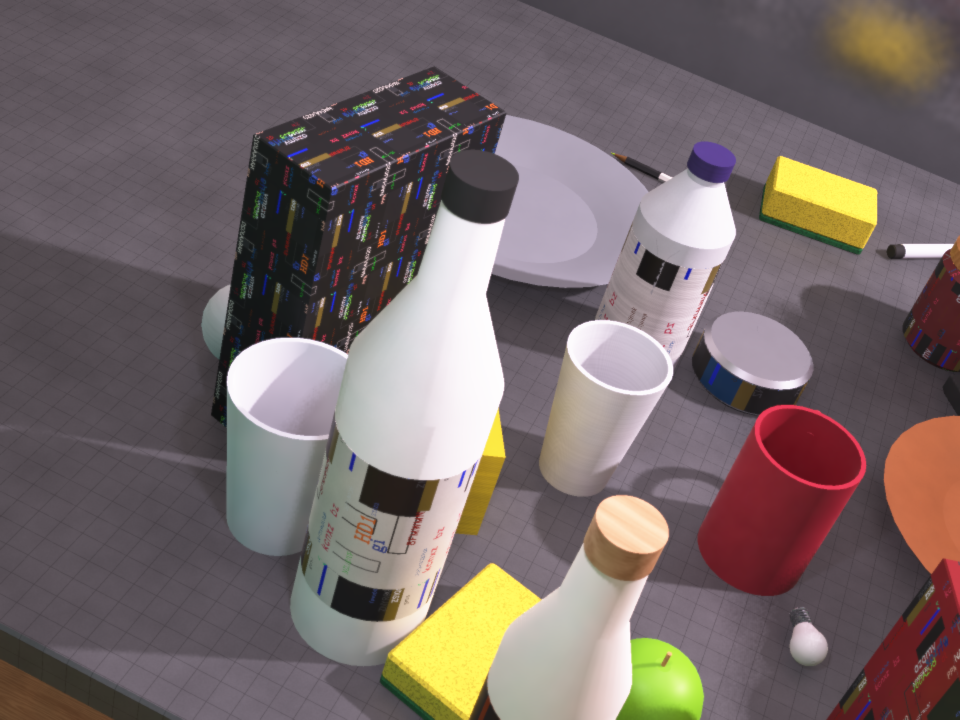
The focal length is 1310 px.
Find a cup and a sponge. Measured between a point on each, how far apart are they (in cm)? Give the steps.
Cup: at (597, 408), depth ≈ 79.3 cm
Sponge: at (819, 205), depth ≈ 114.6 cm
Offset in the image plane ≈ 27.9 cm
Depth offset = 114.6 - 79.3 = 35.3 cm
Straight-line distance = sqrt(offset in the image plane^2 + depth offset^2) = sqrt(27.9^2 + 35.3^2) = 45.0 cm
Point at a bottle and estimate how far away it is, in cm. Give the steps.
Location: (407, 433)
Edges: (342, 382), (488, 433)
Size in the image = sqrt((488 - 342)^2 + (433 - 382)^2) = 155 px
True size ≈ 7.3 cm
Distance = focal length * true size / size in the image = 1310 * 7.3 / 155 = 61.7 cm
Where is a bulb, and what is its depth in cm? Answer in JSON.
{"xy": [806, 639], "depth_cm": 78.0}
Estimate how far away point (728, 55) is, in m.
1.33
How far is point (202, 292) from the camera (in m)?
0.91
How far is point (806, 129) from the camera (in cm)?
132.6
